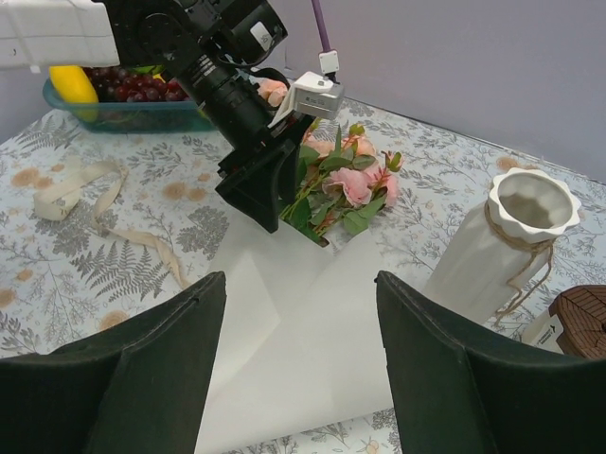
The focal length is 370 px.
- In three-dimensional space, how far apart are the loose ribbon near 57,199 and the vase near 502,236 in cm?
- about 66 cm
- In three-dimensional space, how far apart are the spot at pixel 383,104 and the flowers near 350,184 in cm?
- about 30 cm
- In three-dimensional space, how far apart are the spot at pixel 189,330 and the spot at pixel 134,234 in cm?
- about 53 cm
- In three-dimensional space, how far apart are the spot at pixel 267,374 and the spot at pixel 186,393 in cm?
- about 36 cm
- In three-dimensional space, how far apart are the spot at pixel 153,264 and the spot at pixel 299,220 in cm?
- about 22 cm
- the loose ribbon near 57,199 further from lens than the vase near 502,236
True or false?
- true
